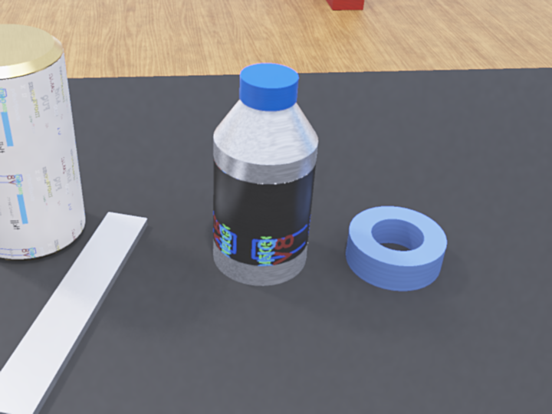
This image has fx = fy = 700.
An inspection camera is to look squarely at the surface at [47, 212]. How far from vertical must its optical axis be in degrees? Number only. 90
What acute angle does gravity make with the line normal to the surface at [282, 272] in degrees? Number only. 90
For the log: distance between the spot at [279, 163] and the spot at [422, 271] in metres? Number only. 0.11
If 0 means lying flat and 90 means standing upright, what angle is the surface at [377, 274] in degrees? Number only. 90
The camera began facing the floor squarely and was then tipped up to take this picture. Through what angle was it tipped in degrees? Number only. 55
